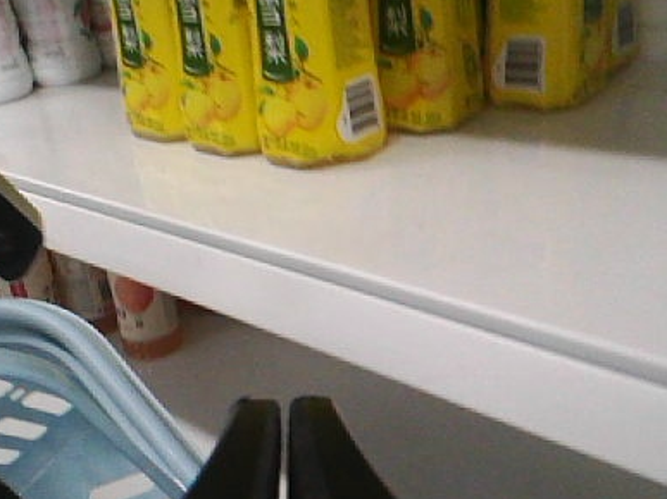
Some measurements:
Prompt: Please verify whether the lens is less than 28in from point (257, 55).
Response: yes

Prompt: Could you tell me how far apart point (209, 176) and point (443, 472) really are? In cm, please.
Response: 35.5cm

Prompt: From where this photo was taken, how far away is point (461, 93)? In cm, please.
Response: 48.6cm

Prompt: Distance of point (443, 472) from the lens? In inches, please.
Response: 27.3in

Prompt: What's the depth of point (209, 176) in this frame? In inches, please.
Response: 18.2in

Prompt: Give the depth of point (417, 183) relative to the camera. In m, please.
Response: 0.424m

